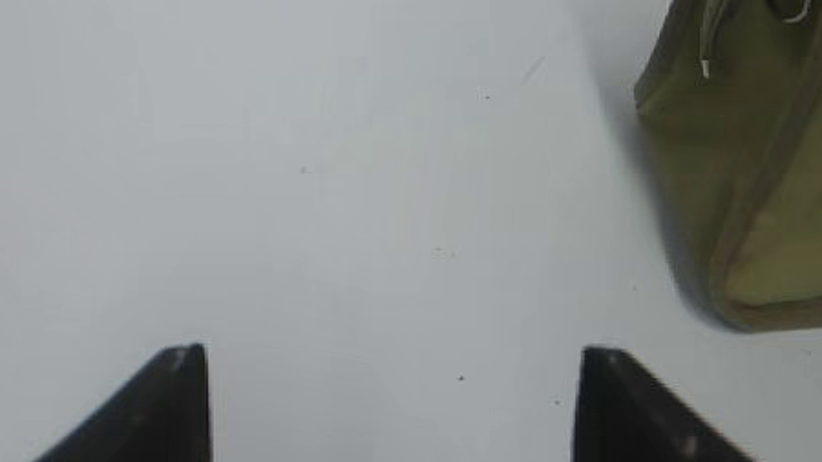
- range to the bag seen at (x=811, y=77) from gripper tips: 0.287m
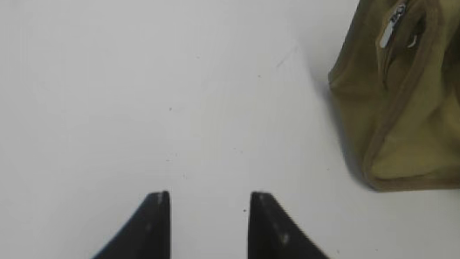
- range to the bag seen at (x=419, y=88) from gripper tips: 0.294m
